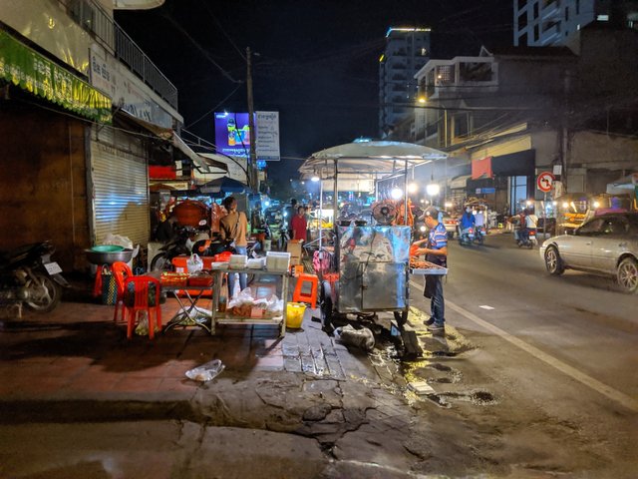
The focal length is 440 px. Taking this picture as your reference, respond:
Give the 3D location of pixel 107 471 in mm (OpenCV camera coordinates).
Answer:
(-1512, 1655, 3162)

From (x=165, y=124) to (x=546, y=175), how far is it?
16159mm

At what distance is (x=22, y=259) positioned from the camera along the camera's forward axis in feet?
22.6

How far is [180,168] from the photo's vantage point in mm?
15594

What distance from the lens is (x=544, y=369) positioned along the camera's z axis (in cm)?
544

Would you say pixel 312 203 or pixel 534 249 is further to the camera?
pixel 312 203

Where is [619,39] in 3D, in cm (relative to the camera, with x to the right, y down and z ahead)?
(2154, -1433, 3175)

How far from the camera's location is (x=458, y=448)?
3.71m

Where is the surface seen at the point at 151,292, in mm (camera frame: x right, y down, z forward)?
(-2207, 701, 5820)

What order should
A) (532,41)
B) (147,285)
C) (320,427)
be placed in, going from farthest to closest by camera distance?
(532,41)
(147,285)
(320,427)

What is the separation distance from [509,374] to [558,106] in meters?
18.1

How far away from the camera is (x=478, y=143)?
3134 cm

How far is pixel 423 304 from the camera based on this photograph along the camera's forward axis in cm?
912

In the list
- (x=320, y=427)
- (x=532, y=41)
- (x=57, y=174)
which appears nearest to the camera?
(x=320, y=427)

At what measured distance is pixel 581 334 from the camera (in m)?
6.79

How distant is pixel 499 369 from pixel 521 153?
75.0 feet

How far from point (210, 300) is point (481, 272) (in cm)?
813

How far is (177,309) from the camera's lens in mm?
7641

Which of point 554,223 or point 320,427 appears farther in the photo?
point 554,223

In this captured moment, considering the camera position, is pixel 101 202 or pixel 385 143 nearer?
pixel 385 143

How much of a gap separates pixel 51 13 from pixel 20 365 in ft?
22.4

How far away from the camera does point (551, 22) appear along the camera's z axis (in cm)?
5444

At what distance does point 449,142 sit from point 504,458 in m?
40.9
